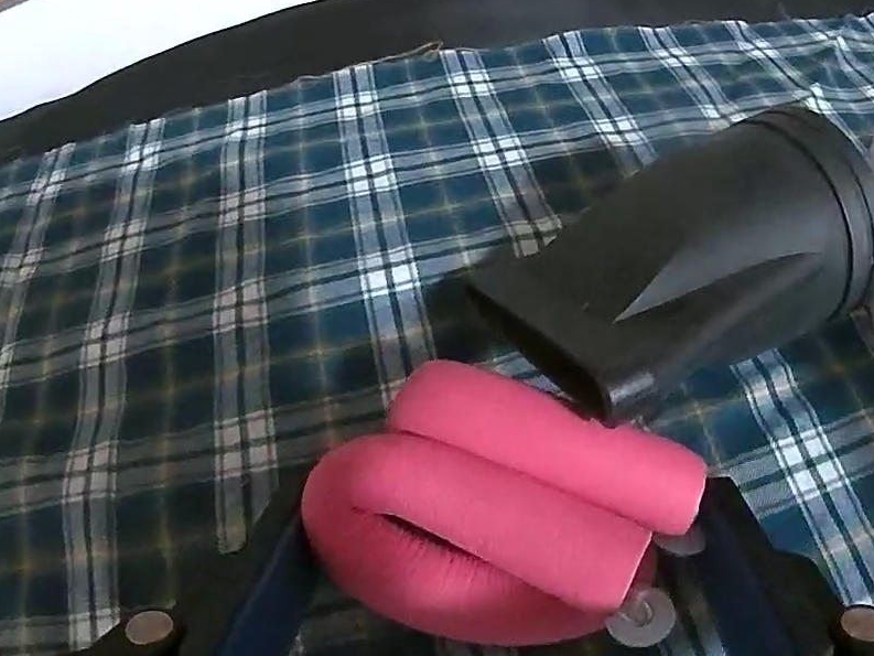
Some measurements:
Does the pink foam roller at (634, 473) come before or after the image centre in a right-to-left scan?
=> before
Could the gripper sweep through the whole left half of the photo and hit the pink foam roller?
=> no
